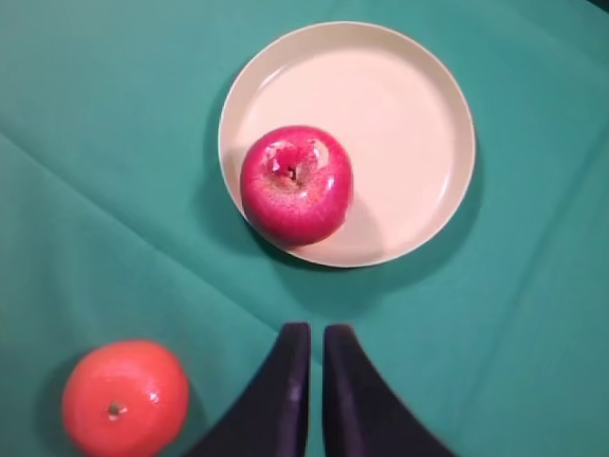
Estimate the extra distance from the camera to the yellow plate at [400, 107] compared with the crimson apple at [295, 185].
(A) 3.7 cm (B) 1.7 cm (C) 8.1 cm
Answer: (C) 8.1 cm
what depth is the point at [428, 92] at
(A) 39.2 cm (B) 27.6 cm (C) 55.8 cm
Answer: (A) 39.2 cm
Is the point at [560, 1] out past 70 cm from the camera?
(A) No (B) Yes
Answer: (A) No
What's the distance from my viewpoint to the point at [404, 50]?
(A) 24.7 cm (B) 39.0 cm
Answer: (B) 39.0 cm
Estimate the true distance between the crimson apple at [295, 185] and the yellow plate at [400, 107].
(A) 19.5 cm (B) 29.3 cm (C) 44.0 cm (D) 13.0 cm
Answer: (D) 13.0 cm
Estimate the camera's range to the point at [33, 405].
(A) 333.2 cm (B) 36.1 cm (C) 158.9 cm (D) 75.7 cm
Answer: (B) 36.1 cm
